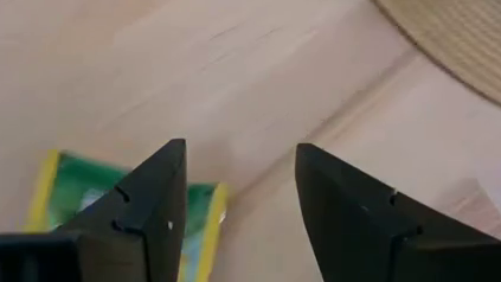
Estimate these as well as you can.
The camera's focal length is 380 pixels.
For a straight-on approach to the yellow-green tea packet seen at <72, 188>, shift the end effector 6.1 cm to the left and 2.6 cm down.
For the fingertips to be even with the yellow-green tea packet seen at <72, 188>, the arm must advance 2.3 cm.
